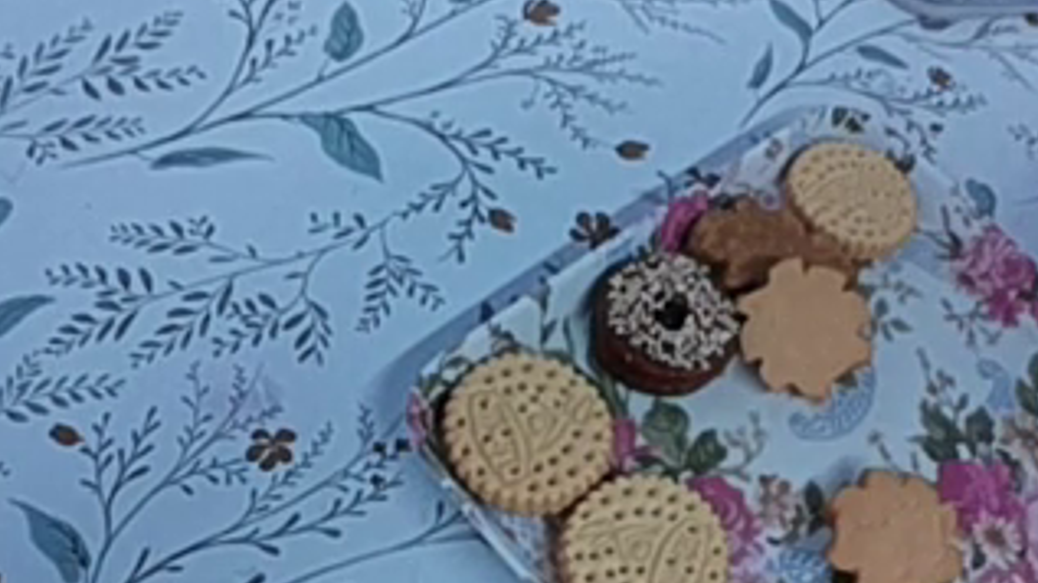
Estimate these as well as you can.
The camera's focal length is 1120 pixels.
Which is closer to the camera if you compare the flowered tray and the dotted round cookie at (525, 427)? dotted round cookie
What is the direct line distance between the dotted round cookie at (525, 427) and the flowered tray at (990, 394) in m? 0.159
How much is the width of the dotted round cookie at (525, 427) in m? 0.047
